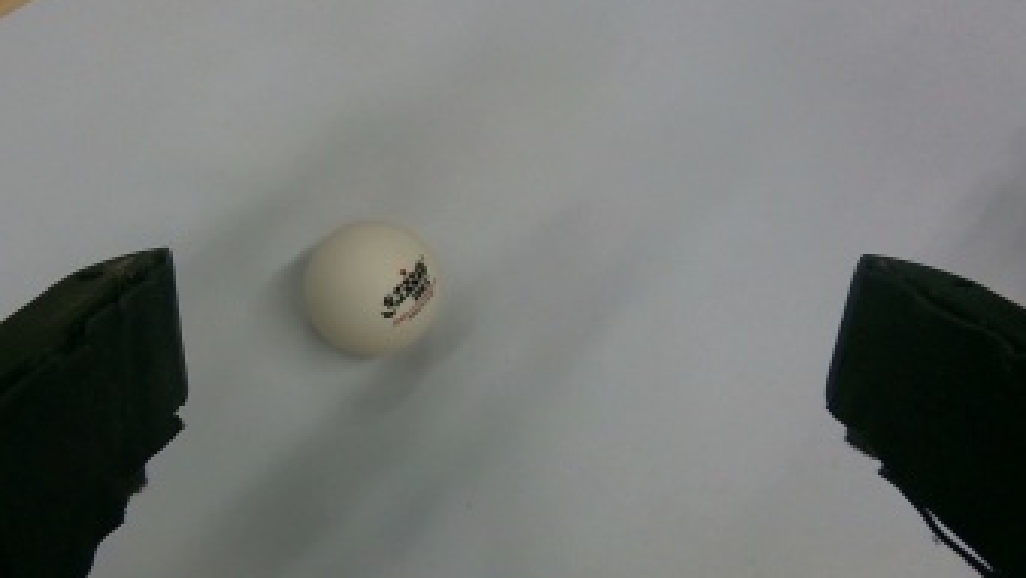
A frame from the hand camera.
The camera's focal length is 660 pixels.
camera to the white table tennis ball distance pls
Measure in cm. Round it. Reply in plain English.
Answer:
The white table tennis ball sits about 18cm away.
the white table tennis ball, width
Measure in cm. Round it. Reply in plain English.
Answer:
Maybe 4cm.
